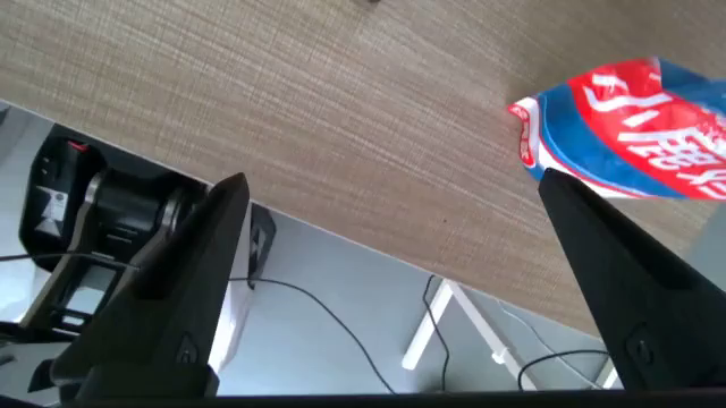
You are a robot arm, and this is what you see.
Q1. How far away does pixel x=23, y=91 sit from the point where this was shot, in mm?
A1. 210

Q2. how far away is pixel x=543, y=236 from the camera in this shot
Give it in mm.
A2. 299

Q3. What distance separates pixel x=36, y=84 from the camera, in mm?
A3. 210

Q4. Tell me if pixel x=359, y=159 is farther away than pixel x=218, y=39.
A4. yes

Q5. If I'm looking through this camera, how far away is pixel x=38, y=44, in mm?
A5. 205

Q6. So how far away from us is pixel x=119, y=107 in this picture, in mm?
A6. 220

